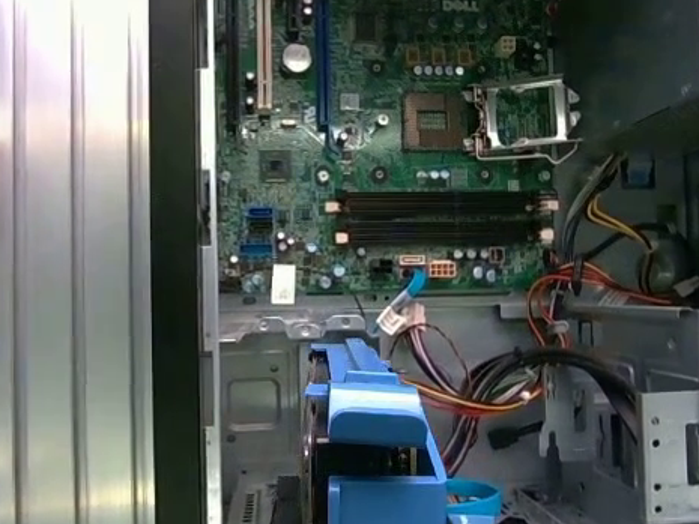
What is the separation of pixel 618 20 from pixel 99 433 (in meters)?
0.424

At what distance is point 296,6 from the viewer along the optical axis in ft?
1.332

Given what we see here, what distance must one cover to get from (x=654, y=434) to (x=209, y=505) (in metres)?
0.201

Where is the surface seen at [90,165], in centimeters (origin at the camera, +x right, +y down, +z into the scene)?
(-18.0, -6.7, 40.6)

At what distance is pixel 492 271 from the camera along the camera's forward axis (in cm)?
40.9

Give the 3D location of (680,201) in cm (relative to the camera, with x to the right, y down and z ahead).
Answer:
(24.3, -4.4, 44.6)

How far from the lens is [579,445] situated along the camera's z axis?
37.6cm

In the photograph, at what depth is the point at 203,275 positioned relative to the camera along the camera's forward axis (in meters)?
0.247

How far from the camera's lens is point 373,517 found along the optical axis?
0.349 feet

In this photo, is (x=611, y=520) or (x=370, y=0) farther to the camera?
(x=370, y=0)

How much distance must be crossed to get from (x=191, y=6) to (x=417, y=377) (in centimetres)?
27.2

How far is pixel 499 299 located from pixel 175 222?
0.854 ft

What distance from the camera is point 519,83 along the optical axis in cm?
41.1

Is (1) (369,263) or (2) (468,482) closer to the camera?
(2) (468,482)

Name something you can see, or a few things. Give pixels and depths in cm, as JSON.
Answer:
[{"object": "table", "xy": [21, 326], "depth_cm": 39.5}]

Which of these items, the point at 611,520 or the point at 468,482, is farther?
the point at 611,520

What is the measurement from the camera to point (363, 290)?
406 millimetres

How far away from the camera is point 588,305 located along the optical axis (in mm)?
374
